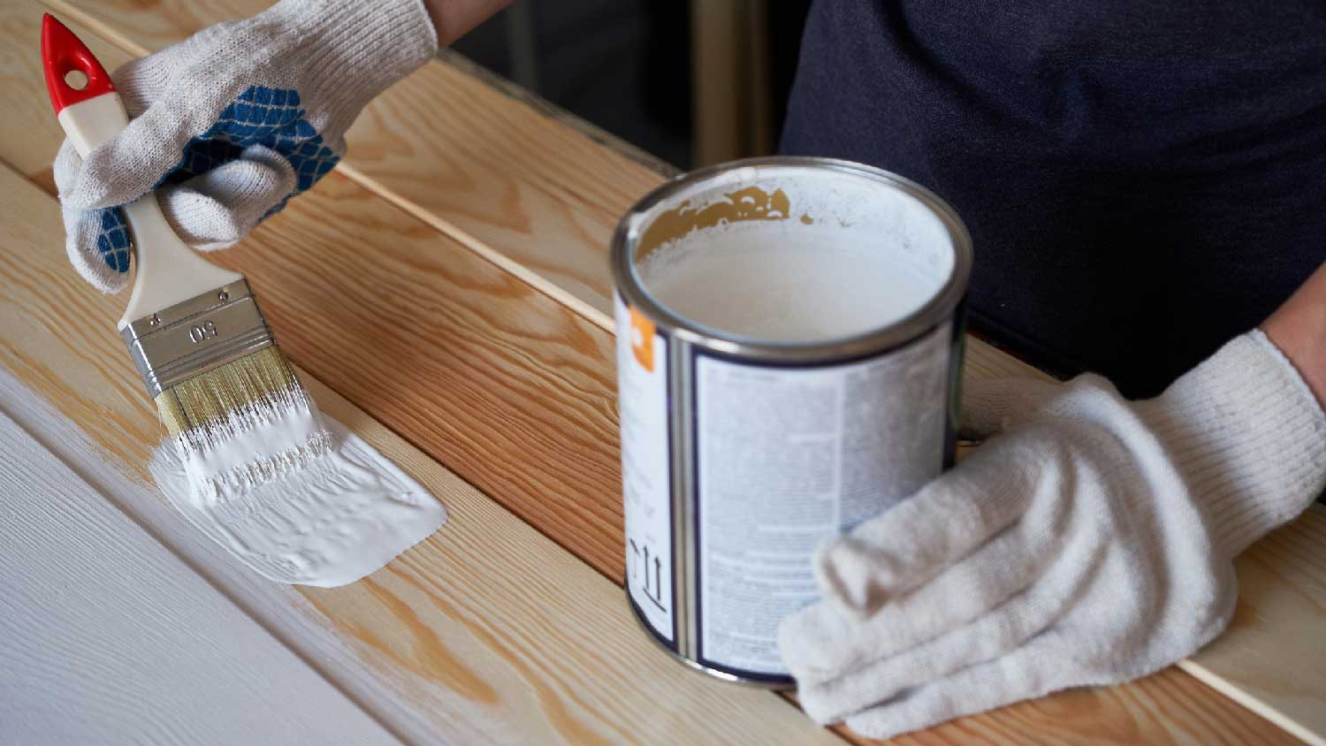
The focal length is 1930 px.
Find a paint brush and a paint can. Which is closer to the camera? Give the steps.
Paint brush: pixel (188, 313), depth ≈ 71.0 cm
Paint can: pixel (774, 404), depth ≈ 54.3 cm
Depths: 54.3 < 71.0
Answer: paint can
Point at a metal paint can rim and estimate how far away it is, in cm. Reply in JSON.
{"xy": [790, 349], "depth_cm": 53.1}
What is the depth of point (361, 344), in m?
0.774
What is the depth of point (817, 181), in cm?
60.4
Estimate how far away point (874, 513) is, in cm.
57.5
